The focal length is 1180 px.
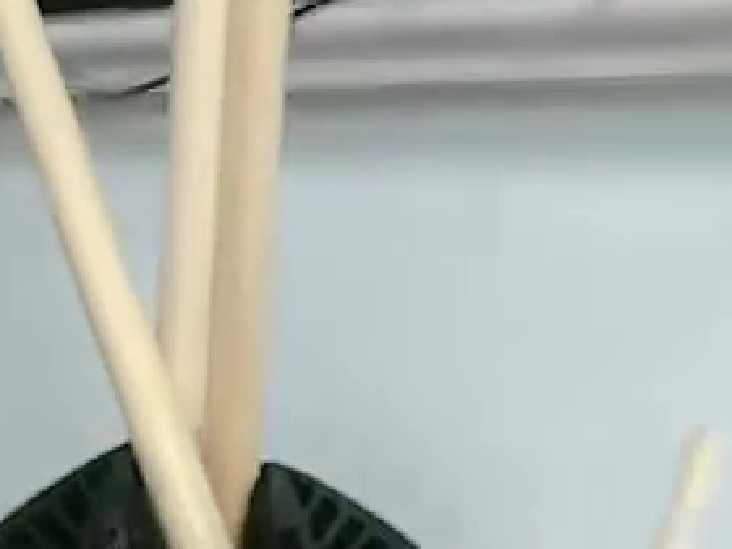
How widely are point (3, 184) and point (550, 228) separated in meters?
0.237

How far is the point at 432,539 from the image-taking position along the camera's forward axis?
0.493 m

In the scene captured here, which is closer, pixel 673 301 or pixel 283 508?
pixel 283 508

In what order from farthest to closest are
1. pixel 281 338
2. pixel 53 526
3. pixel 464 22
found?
pixel 281 338 → pixel 464 22 → pixel 53 526

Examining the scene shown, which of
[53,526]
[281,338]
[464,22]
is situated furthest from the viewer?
[281,338]

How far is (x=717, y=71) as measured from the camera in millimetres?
366

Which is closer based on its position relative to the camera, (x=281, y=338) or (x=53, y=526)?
(x=53, y=526)

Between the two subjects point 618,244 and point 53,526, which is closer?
point 53,526

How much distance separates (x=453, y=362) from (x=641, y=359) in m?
0.071

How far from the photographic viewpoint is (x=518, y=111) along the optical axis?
416 mm

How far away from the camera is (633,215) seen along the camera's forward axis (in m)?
0.416

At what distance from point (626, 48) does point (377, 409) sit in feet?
0.599

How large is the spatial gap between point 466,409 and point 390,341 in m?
0.040

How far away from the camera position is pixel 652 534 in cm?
45.7

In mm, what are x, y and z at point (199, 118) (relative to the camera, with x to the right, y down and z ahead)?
(-16, -15, 116)

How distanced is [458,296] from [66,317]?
7.15 inches

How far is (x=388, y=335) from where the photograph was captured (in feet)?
1.533

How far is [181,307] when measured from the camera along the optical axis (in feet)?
0.393

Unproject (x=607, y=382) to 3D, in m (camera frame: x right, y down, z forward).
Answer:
(0.089, 0.040, 0.443)

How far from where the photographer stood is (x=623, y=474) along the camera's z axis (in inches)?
17.84

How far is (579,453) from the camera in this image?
0.457m

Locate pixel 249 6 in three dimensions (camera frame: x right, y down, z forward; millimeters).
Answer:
(-12, -27, 117)

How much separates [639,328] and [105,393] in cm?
23.8
